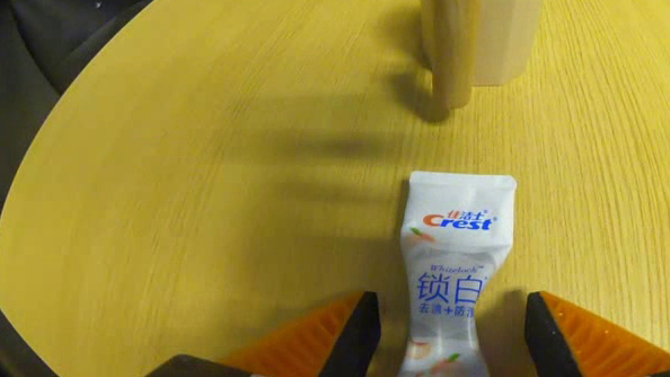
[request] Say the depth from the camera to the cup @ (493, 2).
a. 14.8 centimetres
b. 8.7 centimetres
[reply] a
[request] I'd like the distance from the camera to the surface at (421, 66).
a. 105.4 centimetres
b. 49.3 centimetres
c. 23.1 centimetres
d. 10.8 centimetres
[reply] c
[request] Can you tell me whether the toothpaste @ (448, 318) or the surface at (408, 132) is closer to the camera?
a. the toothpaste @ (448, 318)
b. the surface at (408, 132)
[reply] a
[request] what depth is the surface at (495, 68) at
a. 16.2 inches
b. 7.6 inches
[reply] b
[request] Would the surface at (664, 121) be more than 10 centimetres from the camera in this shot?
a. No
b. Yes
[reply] b
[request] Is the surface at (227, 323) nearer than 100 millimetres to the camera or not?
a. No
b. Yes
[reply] a
